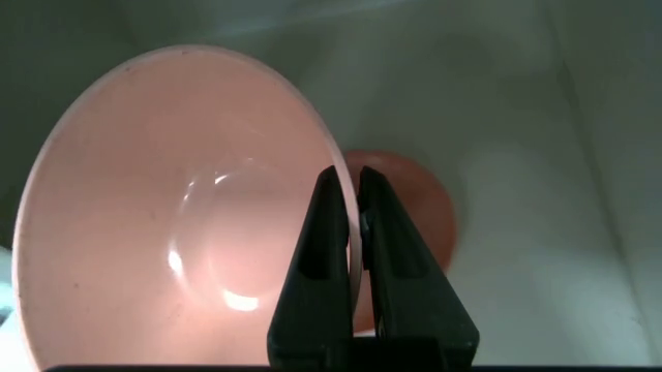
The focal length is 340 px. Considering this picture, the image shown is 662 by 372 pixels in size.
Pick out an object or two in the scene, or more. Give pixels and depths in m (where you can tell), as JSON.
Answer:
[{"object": "pink bowl", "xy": [186, 207], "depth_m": 0.165}, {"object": "darker red bowl", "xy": [418, 212]}]

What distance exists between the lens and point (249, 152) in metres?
0.15

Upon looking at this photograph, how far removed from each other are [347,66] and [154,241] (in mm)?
316

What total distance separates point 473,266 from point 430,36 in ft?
0.93

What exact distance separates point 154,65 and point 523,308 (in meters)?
0.22

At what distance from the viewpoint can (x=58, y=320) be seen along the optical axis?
4.98 inches

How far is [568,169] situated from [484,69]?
0.460 ft

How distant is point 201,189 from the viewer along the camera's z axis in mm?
165

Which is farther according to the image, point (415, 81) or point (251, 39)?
point (251, 39)

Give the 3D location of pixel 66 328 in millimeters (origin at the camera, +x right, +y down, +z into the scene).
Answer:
(-100, 53, 128)

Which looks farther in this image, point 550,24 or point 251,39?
point 251,39

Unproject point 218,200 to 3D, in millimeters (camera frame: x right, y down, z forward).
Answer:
(-54, 6, 163)

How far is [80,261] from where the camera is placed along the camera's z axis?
13.7cm

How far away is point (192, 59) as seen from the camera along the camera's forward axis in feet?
0.38

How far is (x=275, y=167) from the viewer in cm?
15.4

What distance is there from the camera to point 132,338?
14.2 cm

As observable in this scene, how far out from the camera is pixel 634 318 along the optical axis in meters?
0.18

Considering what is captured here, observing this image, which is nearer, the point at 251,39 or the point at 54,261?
the point at 54,261
